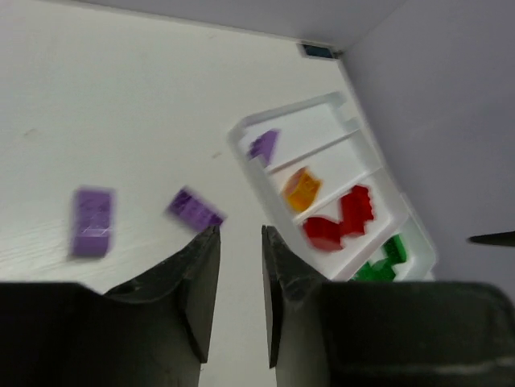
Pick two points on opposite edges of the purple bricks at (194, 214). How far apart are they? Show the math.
True span ≈ 3.7 cm
Endpoints: (186, 226), (205, 200)
Apparent span = √((205 - 186)² + (226 - 200)²) = 32 px
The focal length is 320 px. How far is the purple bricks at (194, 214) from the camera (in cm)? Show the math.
Distance = focal length · true span / apparent span = 320 · 3.7 / 32 = 37.0 cm
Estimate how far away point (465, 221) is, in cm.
60.9
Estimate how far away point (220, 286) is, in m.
0.368
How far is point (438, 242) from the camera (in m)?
0.653
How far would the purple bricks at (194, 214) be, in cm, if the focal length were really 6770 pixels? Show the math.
Distance = focal length · true span / apparent span = 6770 · 3.7 / 32 = 782.8 cm
